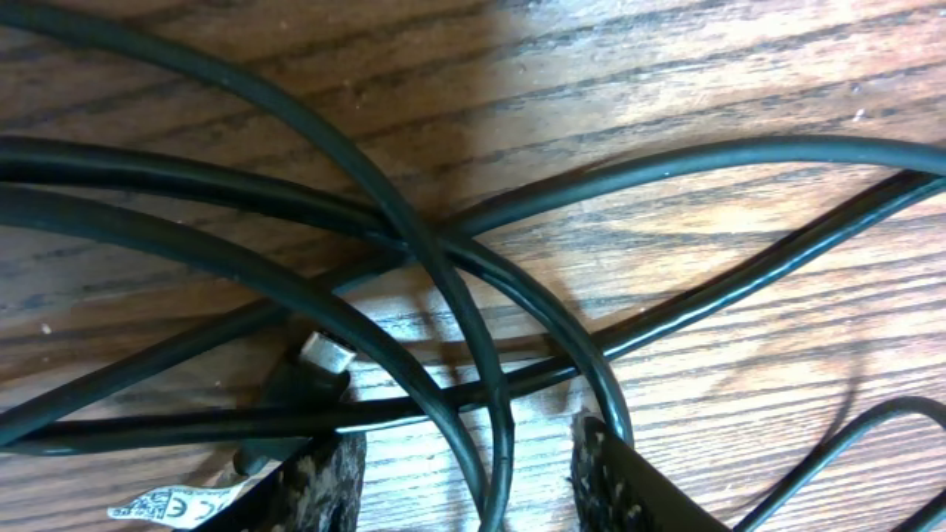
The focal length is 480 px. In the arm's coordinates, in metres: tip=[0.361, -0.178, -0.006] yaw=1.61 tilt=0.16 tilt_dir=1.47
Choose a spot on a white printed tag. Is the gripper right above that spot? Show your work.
White printed tag: pixel (170, 507)
Going straight down, the gripper lands at: (469, 437)
Gap right in the image: about -0.060 m
Gap up in the image: about -0.013 m
Image right, in the arm's axes = (cos(yaw), sin(yaw)) = (cos(1.61), sin(1.61)) = (-0.039, 0.999)
Image up, in the arm's axes = (-sin(yaw), cos(yaw)) = (-0.999, -0.039)
Move = gap right * image right + gap up * image up = -0.060 * (-0.039, 0.999) + (-0.013) * (-0.999, -0.039) = (0.015, -0.059) m
New position = tip + move = (0.361, -0.178) + (0.015, -0.059) = (0.376, -0.237) m
Distance to move = sqrt(0.015^2 + (-0.059)^2) = 0.061 m
Lined up (within 0.02 m)? 0.061 >= 0.02, so no
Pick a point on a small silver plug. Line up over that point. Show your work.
Small silver plug: pixel (322, 355)
Going straight down, the gripper lands at: (469, 437)
Gap right in the image: about -0.025 m
Gap up in the image: about 0.023 m
Image right, in the arm's axes = (cos(yaw), sin(yaw)) = (cos(1.61), sin(1.61)) = (-0.039, 0.999)
Image up, in the arm's axes = (-sin(yaw), cos(yaw)) = (-0.999, -0.039)
Move = gap right * image right + gap up * image up = -0.025 * (-0.039, 0.999) + 0.023 * (-0.999, -0.039) = (-0.022, -0.026) m
New position = tip + move = (0.361, -0.178) + (-0.022, -0.026) = (0.339, -0.204) m
Distance to move = sqrt((-0.022)^2 + (-0.026)^2) = 0.034 m
Lined up to begin with (within 0.02 m)? 0.034 >= 0.02, so no
